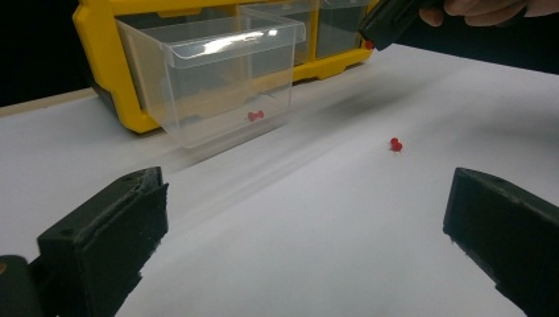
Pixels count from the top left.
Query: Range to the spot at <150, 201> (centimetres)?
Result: I'd say 7.8 centimetres.
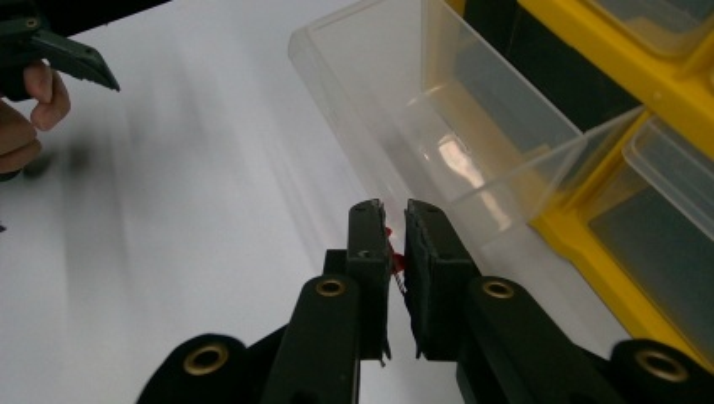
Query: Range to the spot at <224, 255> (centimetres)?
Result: I'd say 24.1 centimetres.
